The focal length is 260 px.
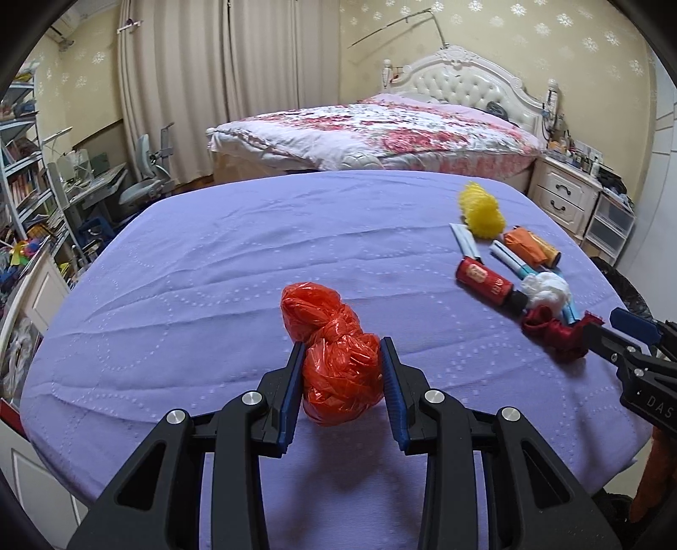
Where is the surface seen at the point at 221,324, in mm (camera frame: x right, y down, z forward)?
(-97, 32, 191)

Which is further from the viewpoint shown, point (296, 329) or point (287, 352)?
point (287, 352)

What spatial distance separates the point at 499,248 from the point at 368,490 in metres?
0.26

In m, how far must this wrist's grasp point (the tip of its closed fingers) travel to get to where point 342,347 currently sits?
0.03

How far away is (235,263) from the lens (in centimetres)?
25.0

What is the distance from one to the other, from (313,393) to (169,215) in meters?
0.42

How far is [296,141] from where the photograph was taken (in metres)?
0.68

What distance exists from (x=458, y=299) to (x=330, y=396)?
157mm

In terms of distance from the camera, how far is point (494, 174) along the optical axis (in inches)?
39.13

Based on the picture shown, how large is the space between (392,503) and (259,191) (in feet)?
1.42

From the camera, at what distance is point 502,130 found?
1.18 meters

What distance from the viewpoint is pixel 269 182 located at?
0.42 m

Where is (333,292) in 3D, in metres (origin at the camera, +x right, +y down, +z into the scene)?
(-0.004, 0.004, 0.128)

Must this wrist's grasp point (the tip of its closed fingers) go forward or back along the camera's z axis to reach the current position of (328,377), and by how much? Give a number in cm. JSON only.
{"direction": "back", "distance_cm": 3.9}

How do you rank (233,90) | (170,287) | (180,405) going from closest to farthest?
(180,405)
(170,287)
(233,90)

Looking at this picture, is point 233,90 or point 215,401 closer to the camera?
point 215,401

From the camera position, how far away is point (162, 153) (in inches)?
60.12

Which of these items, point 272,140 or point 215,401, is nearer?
point 215,401

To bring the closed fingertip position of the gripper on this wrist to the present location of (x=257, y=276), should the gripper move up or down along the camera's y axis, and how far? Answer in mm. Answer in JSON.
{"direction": "up", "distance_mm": 42}

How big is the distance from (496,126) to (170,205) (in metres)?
1.79

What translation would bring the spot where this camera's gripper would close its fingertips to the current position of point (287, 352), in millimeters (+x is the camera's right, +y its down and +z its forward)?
(-38, 13, 43)

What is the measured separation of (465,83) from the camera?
5.247 ft

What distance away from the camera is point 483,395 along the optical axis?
0.466 ft

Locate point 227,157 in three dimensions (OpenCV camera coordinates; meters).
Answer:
(-0.777, -0.854, 1.476)

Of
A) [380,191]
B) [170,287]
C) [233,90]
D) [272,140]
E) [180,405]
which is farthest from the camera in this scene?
[233,90]

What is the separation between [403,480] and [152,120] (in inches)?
113.26

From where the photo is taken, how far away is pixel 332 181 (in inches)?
16.05
